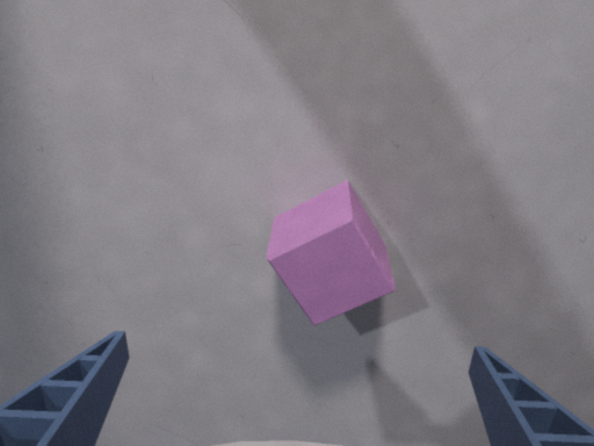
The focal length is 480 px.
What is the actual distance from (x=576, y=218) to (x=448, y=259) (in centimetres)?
6.3

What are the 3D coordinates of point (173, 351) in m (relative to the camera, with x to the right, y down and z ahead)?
(-0.073, 0.075, 0.284)

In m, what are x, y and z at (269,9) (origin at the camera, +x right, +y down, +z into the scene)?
(-0.011, -0.087, 0.197)

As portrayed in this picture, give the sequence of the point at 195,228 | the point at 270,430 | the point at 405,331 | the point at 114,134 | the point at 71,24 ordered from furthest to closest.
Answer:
1. the point at 270,430
2. the point at 405,331
3. the point at 195,228
4. the point at 114,134
5. the point at 71,24

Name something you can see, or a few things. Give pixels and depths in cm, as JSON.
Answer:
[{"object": "cube", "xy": [330, 254], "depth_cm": 20.2}]

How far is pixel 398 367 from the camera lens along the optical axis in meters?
0.28

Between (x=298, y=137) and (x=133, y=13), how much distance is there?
0.09 metres

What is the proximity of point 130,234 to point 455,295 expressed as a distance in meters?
0.17

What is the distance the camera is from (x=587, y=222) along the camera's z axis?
23.5cm

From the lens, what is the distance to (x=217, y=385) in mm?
295

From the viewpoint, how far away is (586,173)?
0.733 feet

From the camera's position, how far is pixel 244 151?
0.23m

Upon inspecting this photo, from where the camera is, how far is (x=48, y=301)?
27.1 centimetres

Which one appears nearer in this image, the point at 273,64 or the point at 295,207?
the point at 273,64

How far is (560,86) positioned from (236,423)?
262 millimetres

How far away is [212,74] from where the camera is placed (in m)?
0.21

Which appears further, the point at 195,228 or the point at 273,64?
the point at 195,228

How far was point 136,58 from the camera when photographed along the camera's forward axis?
0.21m
